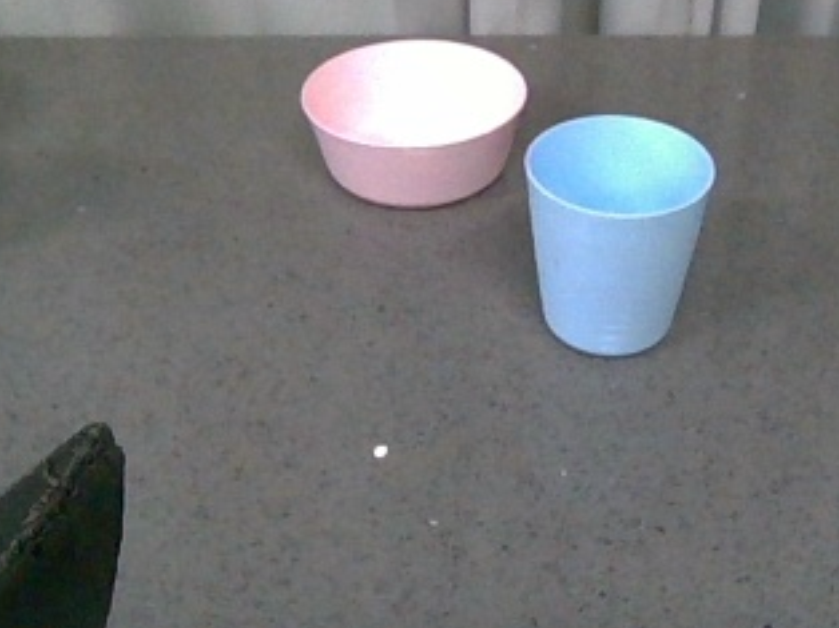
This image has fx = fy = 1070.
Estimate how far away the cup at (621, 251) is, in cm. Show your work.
Actual size ≈ 10.5 cm
Edges: (621, 116), (621, 354)
Size in the image = 354 - 116 = 238 px
Depth = focal length * actual size / size in the image = 1070 * 10.5 / 238 = 47.2 cm
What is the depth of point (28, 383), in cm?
45.0
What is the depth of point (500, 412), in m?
0.43
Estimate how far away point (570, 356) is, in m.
0.46
